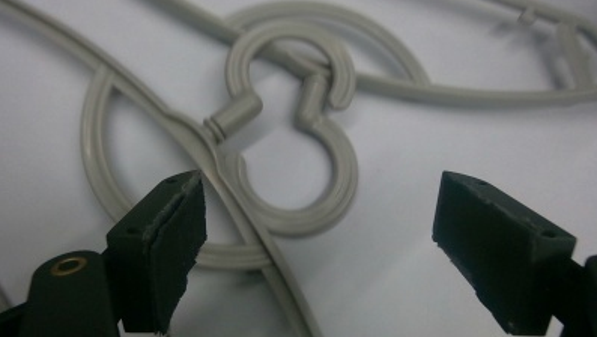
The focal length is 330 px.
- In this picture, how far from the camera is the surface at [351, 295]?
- 14.4 cm
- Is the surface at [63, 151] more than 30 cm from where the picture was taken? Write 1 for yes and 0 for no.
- 0
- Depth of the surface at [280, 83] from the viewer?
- 18.2 cm
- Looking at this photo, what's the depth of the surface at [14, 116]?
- 15.3 cm
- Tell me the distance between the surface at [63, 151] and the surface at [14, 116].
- 3.2 cm
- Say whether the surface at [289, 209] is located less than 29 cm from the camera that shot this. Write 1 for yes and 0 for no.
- 1
